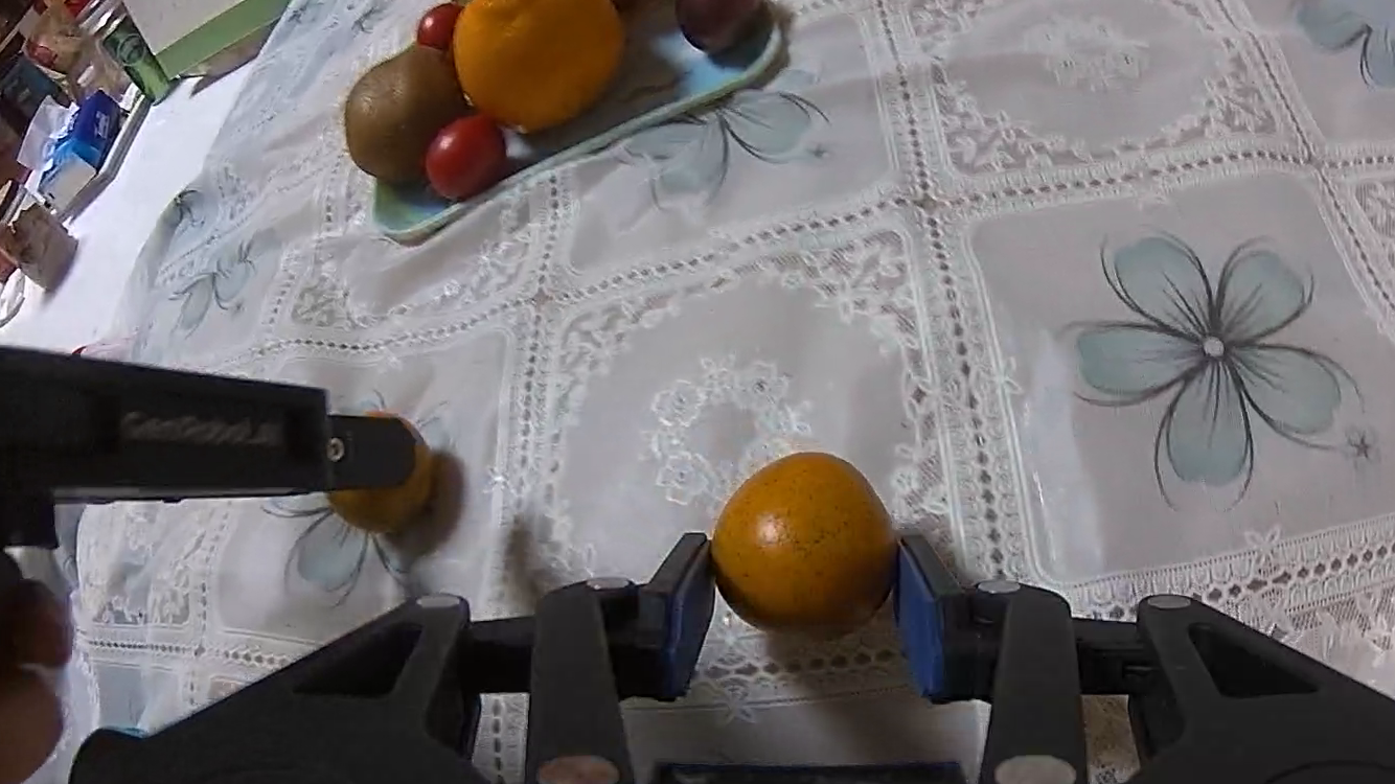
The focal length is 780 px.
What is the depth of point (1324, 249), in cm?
19.8
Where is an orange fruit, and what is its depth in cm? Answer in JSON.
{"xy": [805, 536], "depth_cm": 13.2}
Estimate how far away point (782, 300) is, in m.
0.229
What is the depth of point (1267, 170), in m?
0.214
